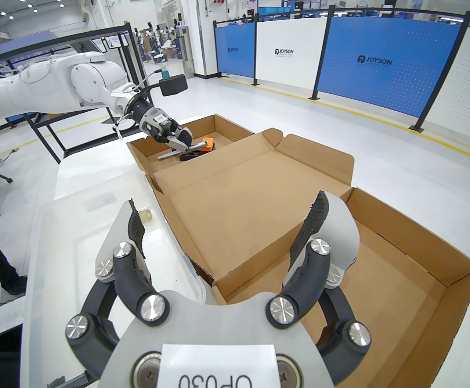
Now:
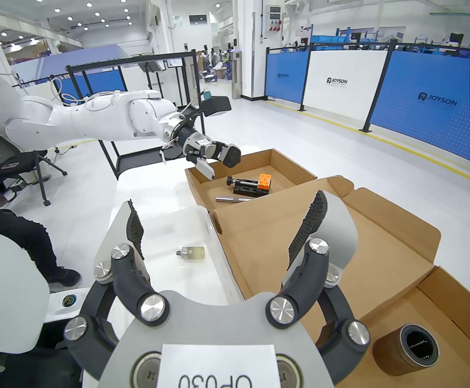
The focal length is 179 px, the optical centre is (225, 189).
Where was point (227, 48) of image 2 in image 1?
[173, 24]
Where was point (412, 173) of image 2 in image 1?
[357, 132]
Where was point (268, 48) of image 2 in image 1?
[214, 22]
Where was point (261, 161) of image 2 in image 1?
[206, 128]
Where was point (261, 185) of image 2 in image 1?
[204, 147]
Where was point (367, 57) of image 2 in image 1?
[309, 25]
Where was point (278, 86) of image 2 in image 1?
[230, 62]
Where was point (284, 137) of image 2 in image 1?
[241, 112]
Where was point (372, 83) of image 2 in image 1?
[317, 52]
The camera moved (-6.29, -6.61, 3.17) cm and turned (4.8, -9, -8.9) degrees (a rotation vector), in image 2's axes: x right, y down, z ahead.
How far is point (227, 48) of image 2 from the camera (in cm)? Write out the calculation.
In image 1: (173, 24)
Lens distortion: too large to triangulate
Depth by eye ≈ 485.9 cm
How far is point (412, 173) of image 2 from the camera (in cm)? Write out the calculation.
In image 1: (357, 132)
Lens distortion: too large to triangulate
Depth by eye ≈ 169.2 cm
